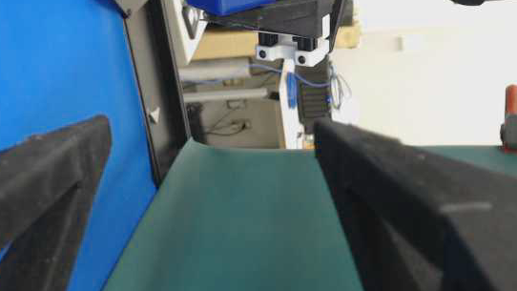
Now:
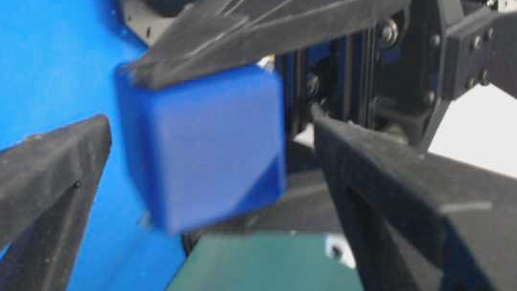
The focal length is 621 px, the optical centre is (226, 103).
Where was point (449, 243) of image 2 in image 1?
on the gripper
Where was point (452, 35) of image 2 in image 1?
out of view
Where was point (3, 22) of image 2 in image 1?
out of view
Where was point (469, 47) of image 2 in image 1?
out of view
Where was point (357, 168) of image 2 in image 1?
on the gripper
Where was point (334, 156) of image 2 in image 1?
on the gripper
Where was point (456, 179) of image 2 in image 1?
on the gripper
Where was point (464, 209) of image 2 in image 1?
on the gripper
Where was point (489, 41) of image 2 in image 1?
out of view
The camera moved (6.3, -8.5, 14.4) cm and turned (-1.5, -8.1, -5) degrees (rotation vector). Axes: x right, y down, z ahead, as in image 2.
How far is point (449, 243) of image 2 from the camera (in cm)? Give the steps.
Same point in image 1: it moves with the camera, so can't triangulate
Depth ≈ 8.6 cm
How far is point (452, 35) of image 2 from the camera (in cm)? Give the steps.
Same point in image 1: out of view, so can't triangulate
Depth ≈ 22.1 cm
